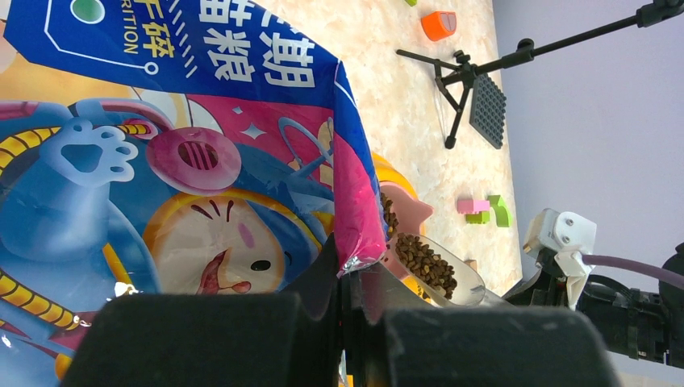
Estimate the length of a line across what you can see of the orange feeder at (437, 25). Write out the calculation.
Physical size ~ 5.7 cm
Opposite edges: (424, 30), (455, 19)
Size in the image = sqrt((455 - 424)**2 + (30 - 19)**2) = 33 px
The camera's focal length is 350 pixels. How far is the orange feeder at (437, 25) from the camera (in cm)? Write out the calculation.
Depth = focal length * physical size / size in the image = 350 * 5.7 / 33 = 60.5 cm
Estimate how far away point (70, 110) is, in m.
0.145
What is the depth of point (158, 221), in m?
0.144
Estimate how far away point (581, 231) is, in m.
0.291
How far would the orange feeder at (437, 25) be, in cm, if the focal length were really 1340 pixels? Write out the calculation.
Depth = focal length * physical size / size in the image = 1340 * 5.7 / 33 = 231.5 cm
